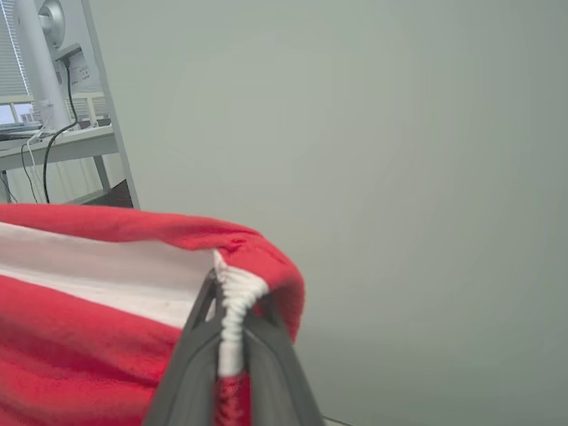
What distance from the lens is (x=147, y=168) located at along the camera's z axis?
2.107ft

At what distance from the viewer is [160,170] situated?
630 millimetres

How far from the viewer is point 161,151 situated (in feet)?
2.00

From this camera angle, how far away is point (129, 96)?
0.60 m

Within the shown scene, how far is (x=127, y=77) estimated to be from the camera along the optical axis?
0.58m

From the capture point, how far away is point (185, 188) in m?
0.62

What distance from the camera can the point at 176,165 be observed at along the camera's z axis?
1.984ft
